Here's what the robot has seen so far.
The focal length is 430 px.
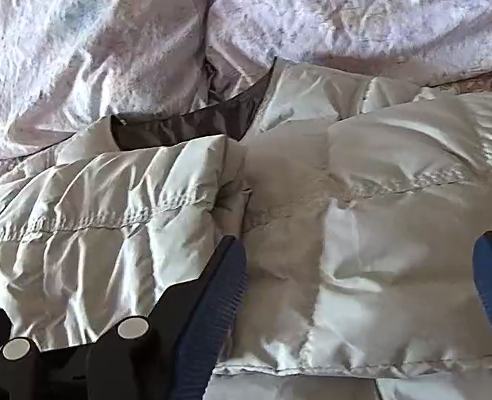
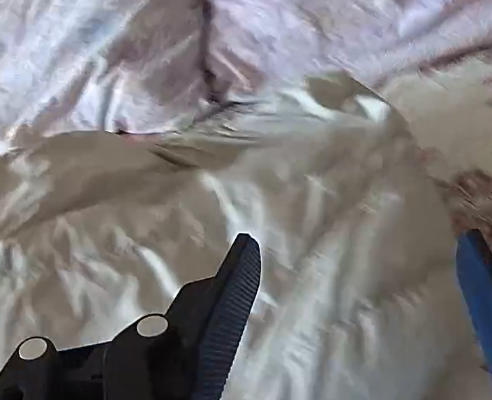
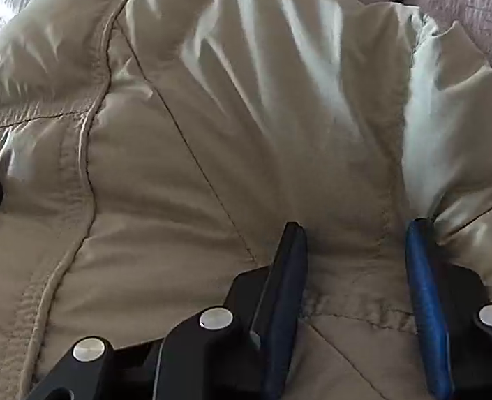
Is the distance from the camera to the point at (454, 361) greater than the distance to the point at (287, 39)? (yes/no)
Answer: No
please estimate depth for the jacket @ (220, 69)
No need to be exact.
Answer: 12 centimeters
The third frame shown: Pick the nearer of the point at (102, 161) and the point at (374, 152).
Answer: The point at (374, 152)
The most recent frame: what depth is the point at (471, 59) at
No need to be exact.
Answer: 10 centimeters
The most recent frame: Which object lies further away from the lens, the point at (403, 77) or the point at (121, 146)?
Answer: The point at (121, 146)
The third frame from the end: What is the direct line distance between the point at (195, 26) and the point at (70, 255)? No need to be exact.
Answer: 28 centimeters
